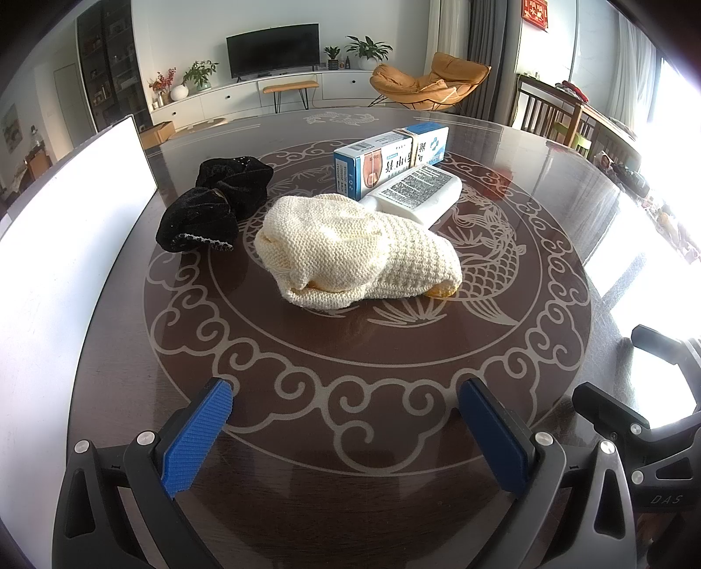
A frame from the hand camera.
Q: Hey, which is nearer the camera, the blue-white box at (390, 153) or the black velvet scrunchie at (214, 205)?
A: The black velvet scrunchie
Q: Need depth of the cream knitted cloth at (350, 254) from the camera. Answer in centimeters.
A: About 12.0 centimeters
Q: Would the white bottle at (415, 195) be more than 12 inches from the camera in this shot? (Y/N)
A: N
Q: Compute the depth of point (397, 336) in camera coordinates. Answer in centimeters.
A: About 15.1 centimeters
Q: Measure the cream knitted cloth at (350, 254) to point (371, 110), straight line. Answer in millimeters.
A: About 481 millimeters
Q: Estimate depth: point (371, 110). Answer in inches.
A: About 17.1 inches
